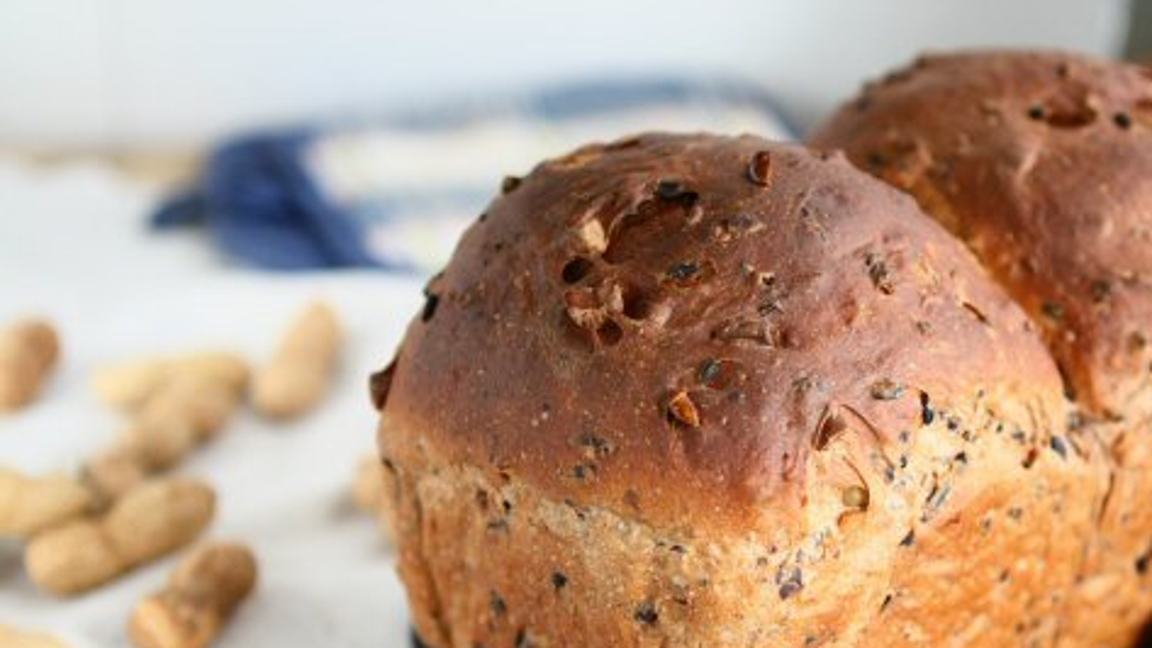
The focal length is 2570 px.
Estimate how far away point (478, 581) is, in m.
0.428
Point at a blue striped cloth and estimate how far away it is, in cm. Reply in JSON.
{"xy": [427, 169], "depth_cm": 84.3}
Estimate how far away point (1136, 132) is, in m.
0.459
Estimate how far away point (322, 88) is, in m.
0.949
